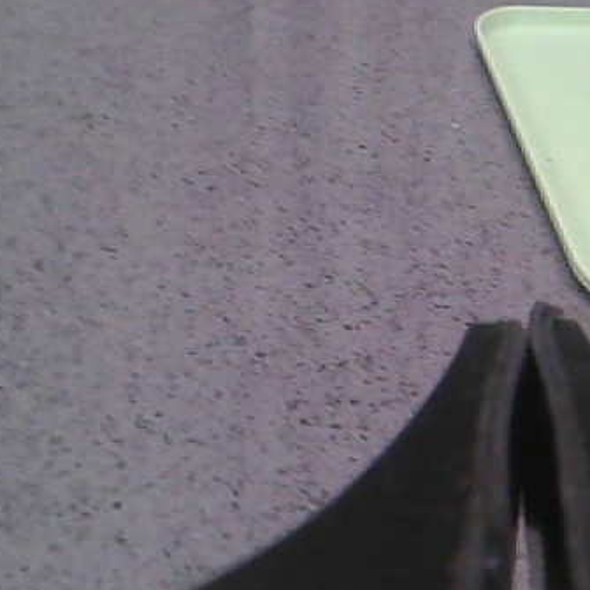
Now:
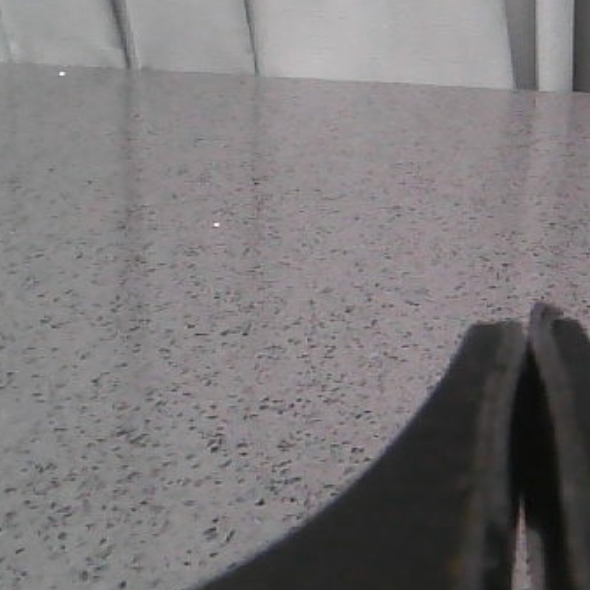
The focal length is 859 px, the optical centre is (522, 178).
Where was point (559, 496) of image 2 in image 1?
on the gripper
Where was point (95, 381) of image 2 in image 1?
out of view
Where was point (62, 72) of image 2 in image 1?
out of view
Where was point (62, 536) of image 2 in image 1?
out of view
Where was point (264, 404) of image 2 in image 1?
out of view
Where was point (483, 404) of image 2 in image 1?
on the gripper
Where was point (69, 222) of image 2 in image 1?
out of view
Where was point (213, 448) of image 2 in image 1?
out of view
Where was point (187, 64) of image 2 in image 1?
out of view
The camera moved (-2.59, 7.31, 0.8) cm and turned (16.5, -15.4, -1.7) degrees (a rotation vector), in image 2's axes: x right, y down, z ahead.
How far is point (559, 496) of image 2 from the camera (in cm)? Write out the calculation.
Match in image 1: it moves with the camera, so can't triangulate
Depth ≈ 7.9 cm
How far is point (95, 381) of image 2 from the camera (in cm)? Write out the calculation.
Match in image 1: out of view, so can't triangulate
Depth ≈ 27.7 cm
